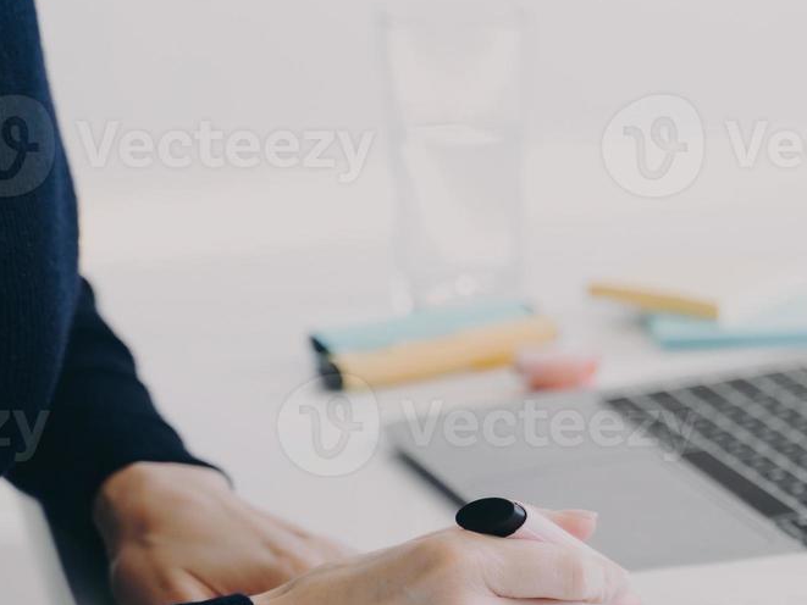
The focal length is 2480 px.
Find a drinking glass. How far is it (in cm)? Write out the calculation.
Position in the image: (455, 151)
Opposite edges: (453, 11), (459, 298)
Size in the image = sqrt((459 - 453)^2 + (298 - 11)^2) = 287 px
Real size ≈ 13.0 cm
Distance = focal length * real size / size in the image = 2480 * 13.0 / 287 = 112.3 cm
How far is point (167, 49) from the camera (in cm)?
150.6
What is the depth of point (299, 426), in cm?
98.5
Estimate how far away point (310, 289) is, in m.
1.134
